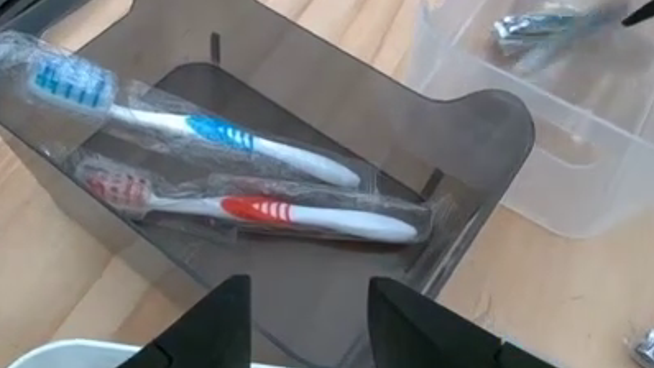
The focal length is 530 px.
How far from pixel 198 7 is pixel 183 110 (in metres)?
0.076

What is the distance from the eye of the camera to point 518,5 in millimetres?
375

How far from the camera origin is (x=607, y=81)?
345mm

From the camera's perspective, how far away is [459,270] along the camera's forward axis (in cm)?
25.8

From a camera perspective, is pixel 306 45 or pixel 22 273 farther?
pixel 306 45

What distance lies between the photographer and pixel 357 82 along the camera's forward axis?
26.3 centimetres

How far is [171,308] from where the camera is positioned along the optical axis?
8.98 inches

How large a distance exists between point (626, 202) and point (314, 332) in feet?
0.487

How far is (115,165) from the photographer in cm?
22.9

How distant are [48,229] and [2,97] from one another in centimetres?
7.6

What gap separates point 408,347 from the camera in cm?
8.3

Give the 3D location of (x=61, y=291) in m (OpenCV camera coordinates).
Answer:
(-0.120, 0.048, 0.225)

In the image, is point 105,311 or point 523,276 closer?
point 105,311

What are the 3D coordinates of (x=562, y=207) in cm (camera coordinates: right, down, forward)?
(11.2, 1.2, 26.8)

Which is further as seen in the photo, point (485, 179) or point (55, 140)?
point (485, 179)

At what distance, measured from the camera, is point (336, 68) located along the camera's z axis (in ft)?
0.869

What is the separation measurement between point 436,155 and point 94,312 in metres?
0.173
